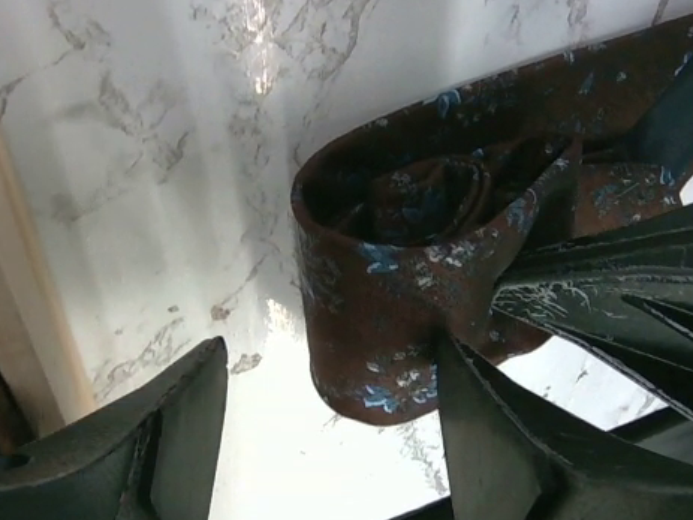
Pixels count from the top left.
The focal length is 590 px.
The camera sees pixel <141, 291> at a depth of 0.163 m.
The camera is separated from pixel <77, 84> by 0.128 m.
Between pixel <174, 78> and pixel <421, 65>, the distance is 0.066 m.
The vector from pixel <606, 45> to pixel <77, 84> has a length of 0.149 m.
